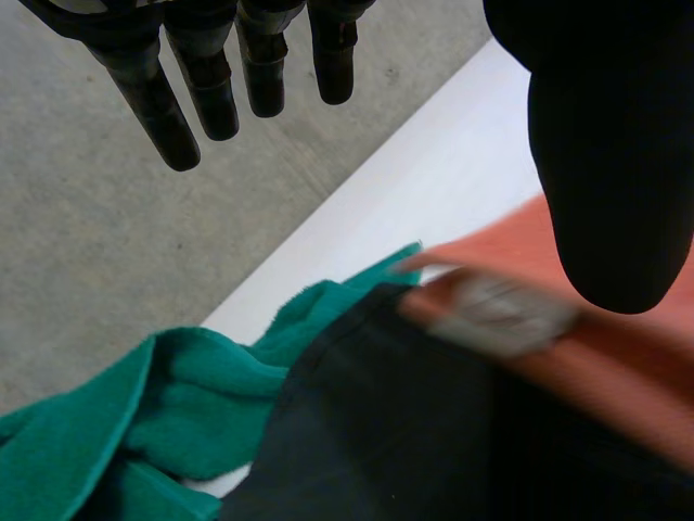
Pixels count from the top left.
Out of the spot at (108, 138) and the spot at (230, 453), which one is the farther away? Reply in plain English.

Between the spot at (108, 138) and the spot at (230, 453), the one lying at greater depth is the spot at (108, 138).

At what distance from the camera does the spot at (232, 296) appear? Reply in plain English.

In camera coordinates, the spot at (232, 296) has a depth of 61.4 cm.

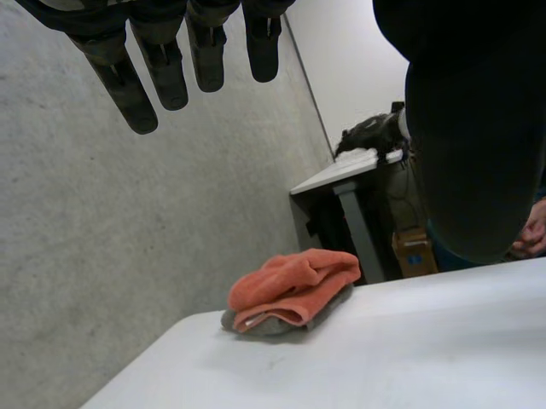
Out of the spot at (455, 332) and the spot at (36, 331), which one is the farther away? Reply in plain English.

Between the spot at (455, 332) and the spot at (36, 331), the one lying at greater depth is the spot at (36, 331).

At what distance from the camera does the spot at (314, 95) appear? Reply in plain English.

In camera coordinates, the spot at (314, 95) has a depth of 264.2 cm.

